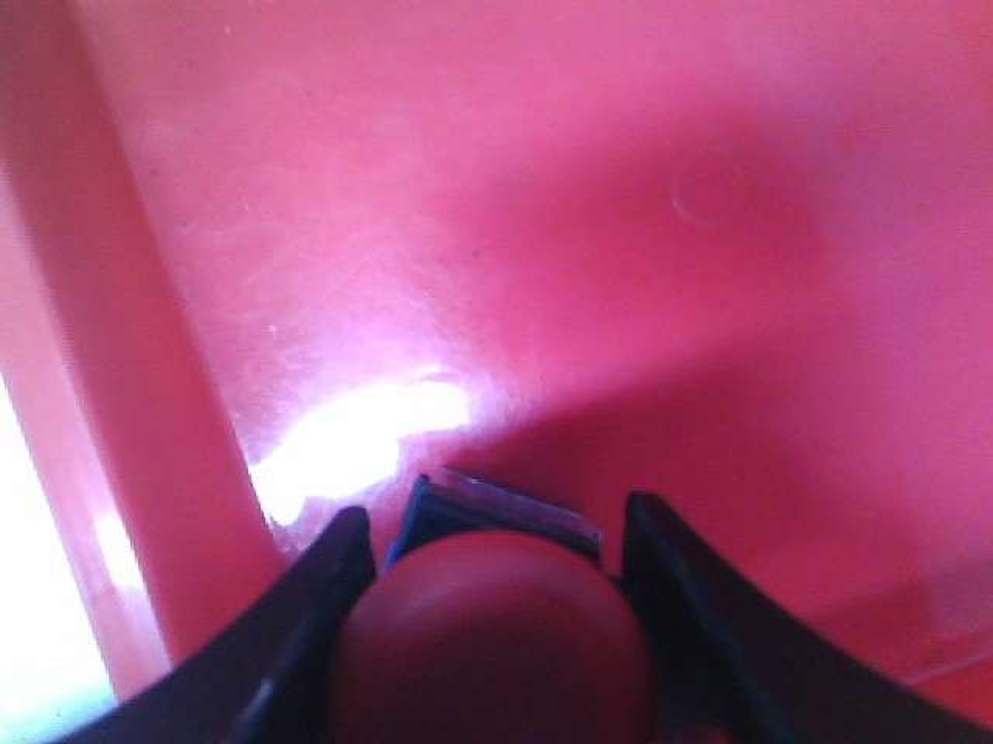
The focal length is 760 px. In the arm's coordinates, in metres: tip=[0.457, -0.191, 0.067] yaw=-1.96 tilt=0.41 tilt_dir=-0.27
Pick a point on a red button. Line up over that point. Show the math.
Red button: at (494, 634)
Where the gripper would land: (511, 563)
Offset right in the picture ≈ 0.000 m
Offset up in the picture ≈ 0.000 m
Picture right, in the arm's axes = (cos(yaw), sin(yaw)) = (cos(-1.96), sin(-1.96)) = (-0.379, -0.925)
Picture up, in the arm's axes = (-sin(yaw), cos(yaw)) = (0.925, -0.379)
Move = offset right × picture right + offset up × picture up = 0.000 × (-0.379, -0.925) + 0.000 × (0.925, -0.379) = (0.000, 0.000) m
Target = tip + move = (0.457, -0.191) + (0.000, 0.000) = (0.457, -0.191) m
Distance to move = √(0.000² + 0.000²) = 0.000 m
Lined up to begin with (within 0.02 m)? 0.000 < 0.02, so yes
